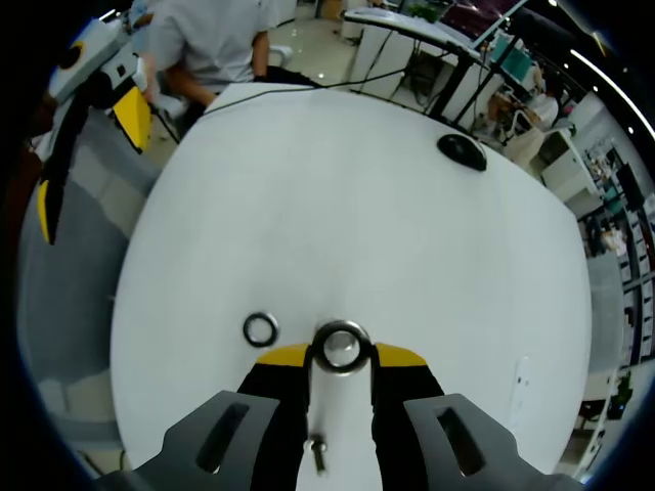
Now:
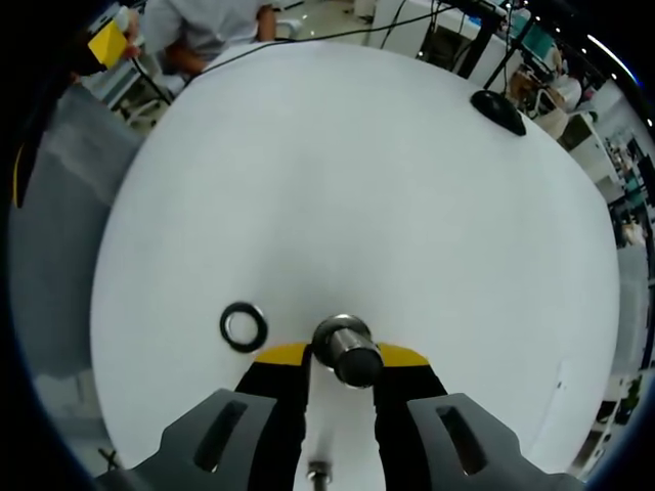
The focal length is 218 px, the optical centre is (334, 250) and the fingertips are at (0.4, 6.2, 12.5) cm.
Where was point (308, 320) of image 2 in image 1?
[309, 324]
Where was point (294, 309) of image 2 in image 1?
[298, 317]
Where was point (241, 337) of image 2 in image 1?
[258, 337]
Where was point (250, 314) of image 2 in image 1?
[265, 320]
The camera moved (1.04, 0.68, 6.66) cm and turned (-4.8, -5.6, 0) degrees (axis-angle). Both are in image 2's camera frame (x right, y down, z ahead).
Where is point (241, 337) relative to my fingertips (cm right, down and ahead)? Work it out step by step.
Same point in image 1: (258, 337)
Lens distortion: large, but it has little effect on this depth
With the camera's turn undone = (258, 337) rotated by (4.8, 5.6, 0) degrees = (283, 314)
Shift in x = 283 - 241 = 42 px
Pixels from centre = 283 - 334 = -51 px
Depth = (focal length * move right - pixels from centre * move ahead) / shift = (218 * 1.04 - (-51) * 6.66) / 42 = (226.72 - (-339.66)) / 42 = 566.38 / 42 = 13.5 cm
Right of the camera: about -6.6 cm
Down from the camera: about 6.2 cm
From the fingertips = (right, down, depth) - fingertips = (-6.6, 6.2, 13.5) - (0.4, 6.2, 12.5) = (-7.0, 0.0, 1.0) cm
Would closing now pinch that exact spot? no
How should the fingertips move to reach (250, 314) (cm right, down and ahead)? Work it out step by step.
Same point in image 1: (265, 320)
Lens distortion: small
With the camera's turn undone = (265, 320) rotated by (4.8, 5.6, 0) degrees = (289, 299)
Shift in x = 289 - 250 = 39 px
Pixels from centre = 289 - 334 = -45 px
Depth = (focal length * move right - pixels from centre * move ahead) / shift = (218 * 1.04 - (-45) * 6.66) / 39 = (226.72 - (-299.7)) / 39 = 526.42 / 39 = 13.5 cm
Right of the camera: about -5.7 cm
Down from the camera: about 4.4 cm
From the fingertips = (right, down, depth) - fingertips = (-5.7, 4.4, 13.5) - (0.4, 6.2, 12.5) = (-6.1, -1.8, 1.0) cm
Would closing now pinch that exact spot? no
